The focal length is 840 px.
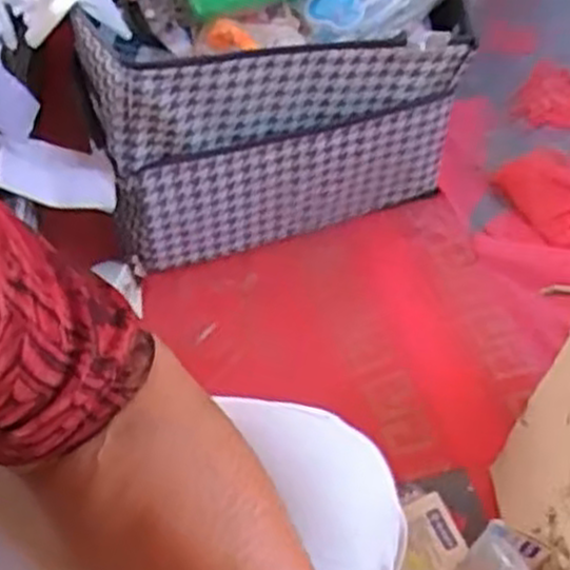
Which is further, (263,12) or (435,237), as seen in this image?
(435,237)

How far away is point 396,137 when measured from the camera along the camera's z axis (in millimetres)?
1013

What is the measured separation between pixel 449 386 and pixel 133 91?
0.489 meters

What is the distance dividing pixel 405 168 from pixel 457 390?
0.288m

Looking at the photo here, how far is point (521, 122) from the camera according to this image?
124.9 cm

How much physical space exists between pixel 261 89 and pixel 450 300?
355mm

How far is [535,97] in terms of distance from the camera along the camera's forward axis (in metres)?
1.258

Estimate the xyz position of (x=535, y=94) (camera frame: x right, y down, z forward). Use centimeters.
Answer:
(36.7, -28.0, 125.9)

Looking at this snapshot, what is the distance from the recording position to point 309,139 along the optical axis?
0.946 m

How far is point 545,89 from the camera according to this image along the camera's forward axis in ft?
4.120

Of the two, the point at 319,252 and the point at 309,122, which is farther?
the point at 319,252

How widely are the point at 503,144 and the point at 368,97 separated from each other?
361 millimetres

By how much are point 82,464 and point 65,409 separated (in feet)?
0.116

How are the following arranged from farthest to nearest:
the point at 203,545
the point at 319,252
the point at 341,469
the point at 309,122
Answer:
the point at 319,252 > the point at 309,122 > the point at 341,469 > the point at 203,545

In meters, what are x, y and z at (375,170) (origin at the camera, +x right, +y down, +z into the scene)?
(0.111, -0.142, 1.043)

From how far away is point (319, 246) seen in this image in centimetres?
107.1

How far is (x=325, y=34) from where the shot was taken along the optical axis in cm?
94.8

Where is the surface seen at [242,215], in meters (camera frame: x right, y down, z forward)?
(-0.051, -0.083, 1.001)

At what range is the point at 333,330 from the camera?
101.0 cm

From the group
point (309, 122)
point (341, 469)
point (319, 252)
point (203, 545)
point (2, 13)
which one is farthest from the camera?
point (319, 252)

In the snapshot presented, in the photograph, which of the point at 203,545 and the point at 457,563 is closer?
the point at 203,545

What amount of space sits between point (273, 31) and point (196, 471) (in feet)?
2.399

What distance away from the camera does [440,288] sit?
1052 millimetres
